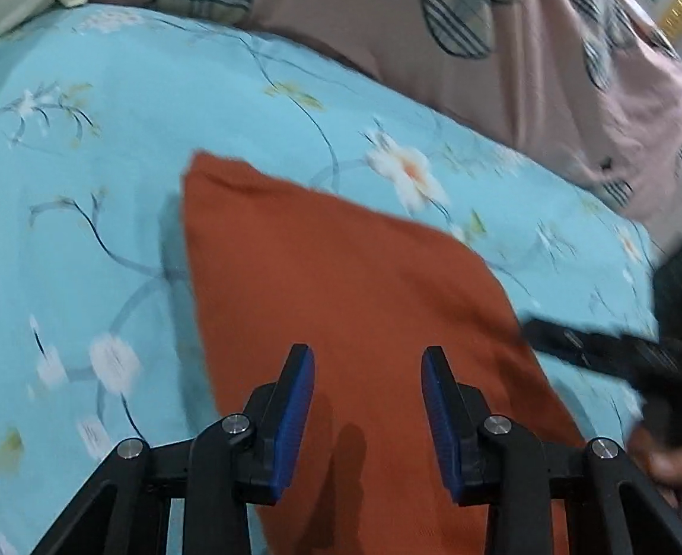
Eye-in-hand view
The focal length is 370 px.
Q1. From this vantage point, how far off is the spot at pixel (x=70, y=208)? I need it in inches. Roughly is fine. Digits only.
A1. 7

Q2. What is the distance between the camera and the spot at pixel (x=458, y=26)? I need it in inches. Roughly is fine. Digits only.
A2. 15

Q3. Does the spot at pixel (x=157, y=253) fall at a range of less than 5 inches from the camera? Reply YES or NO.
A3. NO

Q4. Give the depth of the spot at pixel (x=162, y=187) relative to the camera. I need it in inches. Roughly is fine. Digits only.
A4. 9

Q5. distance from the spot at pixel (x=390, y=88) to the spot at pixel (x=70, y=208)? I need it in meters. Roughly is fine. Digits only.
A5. 0.41

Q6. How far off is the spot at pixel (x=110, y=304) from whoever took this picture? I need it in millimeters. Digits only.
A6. 169

